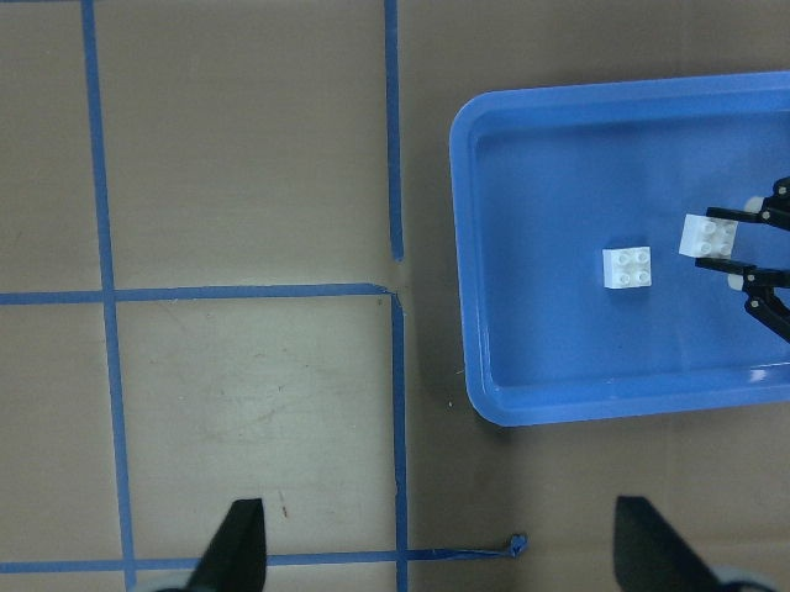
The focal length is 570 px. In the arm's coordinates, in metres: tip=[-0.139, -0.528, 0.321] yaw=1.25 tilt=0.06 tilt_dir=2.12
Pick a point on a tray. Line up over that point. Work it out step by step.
Tray: at (556, 184)
Where the gripper would land: (401, 339)
Offset right in the image ≈ 0.131 m
Offset up in the image ≈ 0.128 m
Image right, in the arm's axes = (cos(yaw), sin(yaw)) = (cos(1.25), sin(1.25)) = (0.315, 0.949)
Image up, in the arm's axes = (-sin(yaw), cos(yaw)) = (-0.949, 0.315)
Move = offset right * image right + offset up * image up = 0.131 * (0.315, 0.949) + 0.128 * (-0.949, 0.315) = (-0.080, 0.165) m
Goal = tip + move = (-0.139, -0.528) + (-0.080, 0.165) = (-0.219, -0.363) m
Distance to move = sqrt((-0.080)^2 + 0.165^2) = 0.183 m
Already lined up (within 0.02 m)? 0.183 >= 0.02, so no
